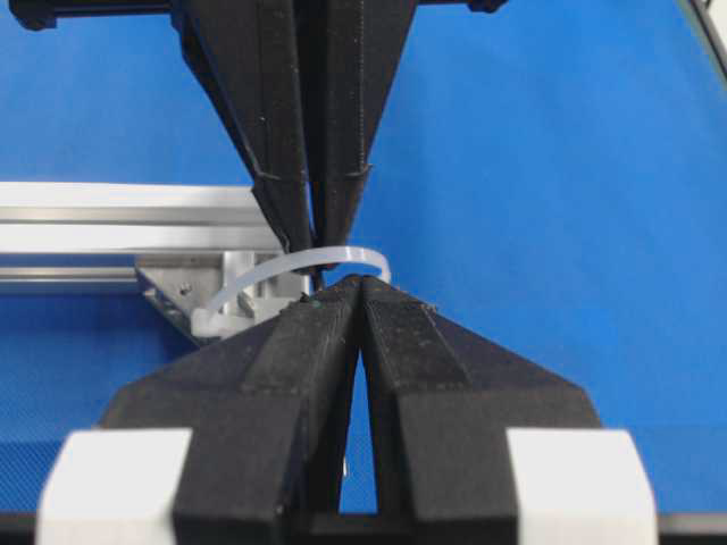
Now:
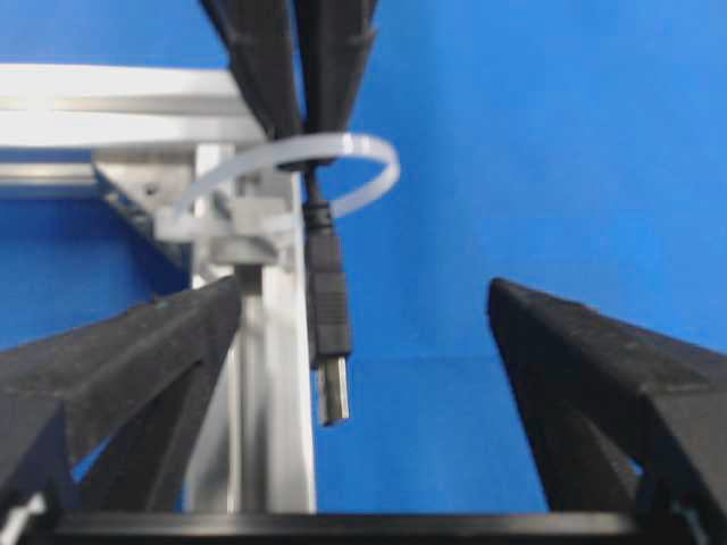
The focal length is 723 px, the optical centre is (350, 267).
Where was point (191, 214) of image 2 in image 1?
[221, 313]
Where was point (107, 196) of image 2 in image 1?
[146, 293]
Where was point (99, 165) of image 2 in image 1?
[139, 267]
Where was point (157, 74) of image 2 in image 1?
[189, 191]
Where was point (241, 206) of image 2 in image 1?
[261, 306]
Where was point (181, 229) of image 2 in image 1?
[213, 327]
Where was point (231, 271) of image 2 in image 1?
hidden
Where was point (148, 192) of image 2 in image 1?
[181, 292]
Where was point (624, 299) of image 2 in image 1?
[586, 379]
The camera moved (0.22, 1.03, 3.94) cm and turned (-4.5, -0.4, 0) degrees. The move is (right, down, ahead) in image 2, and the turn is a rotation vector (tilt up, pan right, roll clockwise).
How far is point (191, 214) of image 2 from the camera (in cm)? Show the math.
Same point in image 1: (221, 313)
Lens distortion: small
With the camera's turn undone = (221, 313) rotated by (4.5, 0.4, 0) degrees = (226, 256)
Disparity in y = 256 - 214 = 42 px
Pixels from centre = 256 - 267 = -11 px
Depth = (focal length * move down - pixels from centre * move ahead) / disparity = (723 * 1.03 - (-11) * 3.94) / 42 = (744.69 - (-43.34)) / 42 = 788.03 / 42 = 18.8 cm
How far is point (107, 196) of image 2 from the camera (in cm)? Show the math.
Same point in image 1: (146, 293)
Lens distortion: small
With the camera's turn undone = (146, 293) rotated by (4.5, 0.4, 0) degrees = (151, 236)
Disparity in x = 151 - 107 = 44 px
Pixels from centre = 151 - 350 = -199 px
Depth = (focal length * move right - pixels from centre * move ahead) / disparity = (723 * 0.22 - (-199) * 3.94) / 44 = (159.06 - (-784.06)) / 44 = 943.12 / 44 = 21.4 cm
